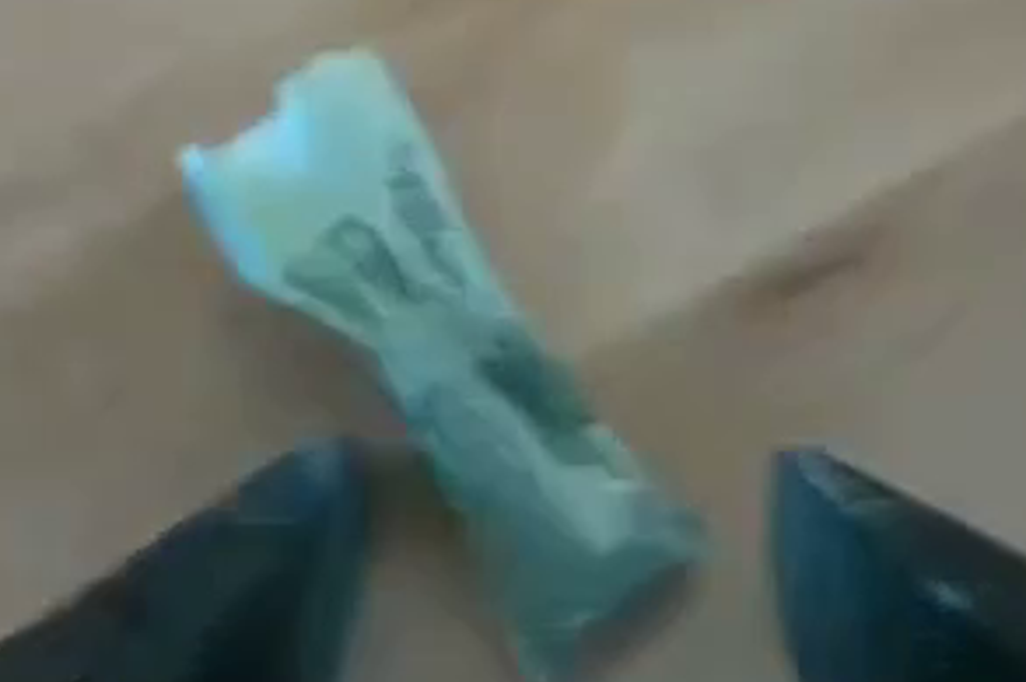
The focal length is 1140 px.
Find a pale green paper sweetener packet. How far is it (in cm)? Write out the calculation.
Location: (327, 197)
Edges: (272, 114), (614, 609)
Size in pixels = sqrt((614 - 272)^2 + (609 - 114)^2) = 602 px
Real size: about 5.4 cm
Distance = focal length * real size / size in pixels = 1140 * 5.4 / 602 = 10.2 cm
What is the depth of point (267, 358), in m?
0.096
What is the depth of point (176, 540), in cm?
8.2
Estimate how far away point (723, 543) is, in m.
0.107
